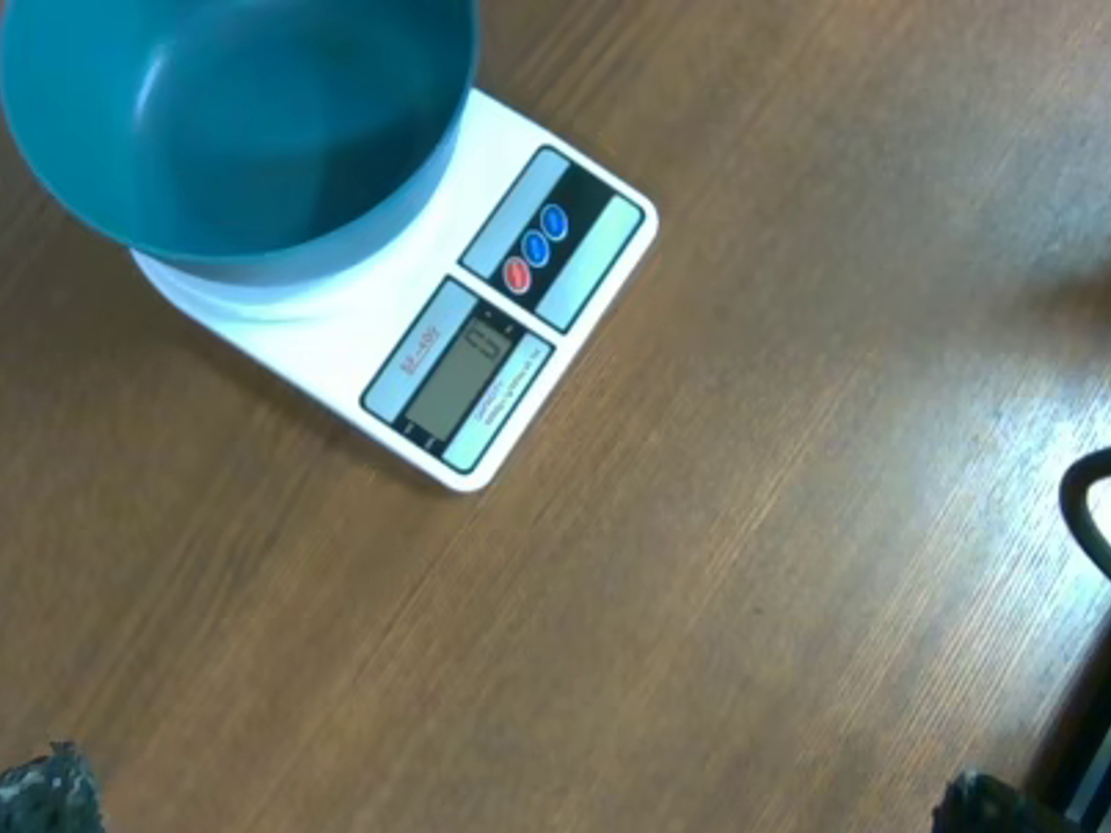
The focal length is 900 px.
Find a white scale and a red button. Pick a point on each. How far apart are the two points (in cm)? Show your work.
White scale: pixel (428, 340), depth ≈ 37.6 cm
Red button: pixel (519, 277), depth ≈ 38.2 cm
Difference across the image ≈ 4.7 cm
Depth difference = 38.2 - 37.6 = 0.6 cm
Total distance = sqrt(difference across the image^2 + depth difference^2) = sqrt(4.7^2 + 0.6^2) = 4.7 cm
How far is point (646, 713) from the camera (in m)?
0.369
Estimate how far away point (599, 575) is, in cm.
37.9
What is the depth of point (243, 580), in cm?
37.9
